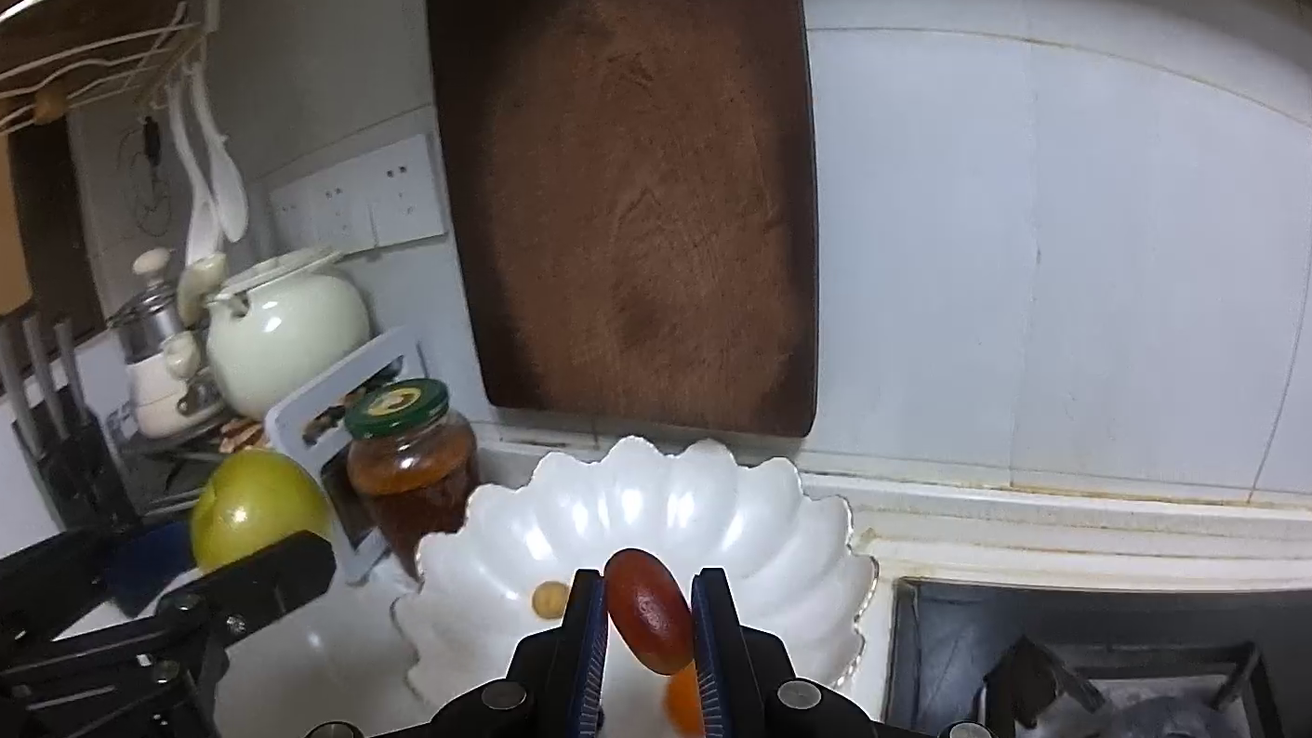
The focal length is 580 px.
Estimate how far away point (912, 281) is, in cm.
33.3
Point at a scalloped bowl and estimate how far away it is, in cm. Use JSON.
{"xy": [698, 511], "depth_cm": 43.1}
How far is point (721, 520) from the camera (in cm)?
42.3
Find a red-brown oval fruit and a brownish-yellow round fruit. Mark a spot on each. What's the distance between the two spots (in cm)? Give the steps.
Red-brown oval fruit: pixel (647, 607), depth ≈ 11.9 cm
Brownish-yellow round fruit: pixel (255, 498), depth ≈ 12.8 cm
Difference across the image ≈ 10.8 cm
Depth difference = 12.8 - 11.9 = 0.9 cm
Total distance = √(difference across the image² + depth difference²) = √(10.8² + 0.9²) = 10.8 cm
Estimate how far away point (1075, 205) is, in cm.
26.3
